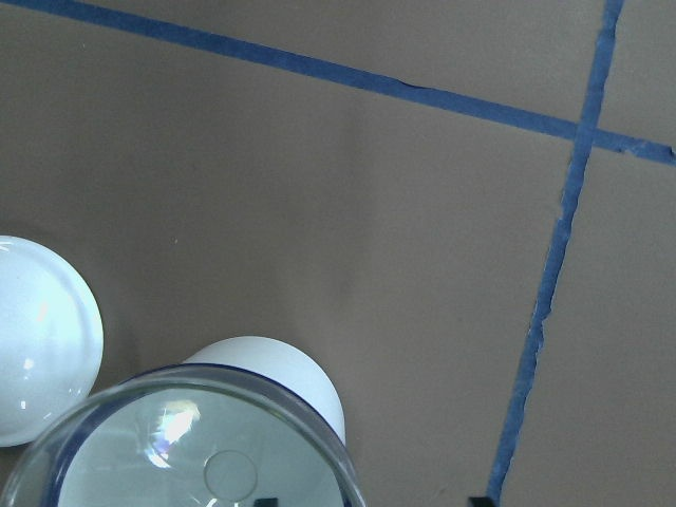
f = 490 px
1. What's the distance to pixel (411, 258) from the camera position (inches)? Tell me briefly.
In this image, the depth of pixel (411, 258) is roughly 10.2 in.
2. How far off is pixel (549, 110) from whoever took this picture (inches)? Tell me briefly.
The depth of pixel (549, 110) is 10.1 in.
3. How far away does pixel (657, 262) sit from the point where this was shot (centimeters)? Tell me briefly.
Pixel (657, 262) lies at roughly 25.8 cm from the camera.
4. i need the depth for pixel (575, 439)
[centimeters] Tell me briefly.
From the viewpoint of this photo, pixel (575, 439) is 25.9 cm away.
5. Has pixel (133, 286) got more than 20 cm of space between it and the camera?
yes
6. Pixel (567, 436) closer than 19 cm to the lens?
no
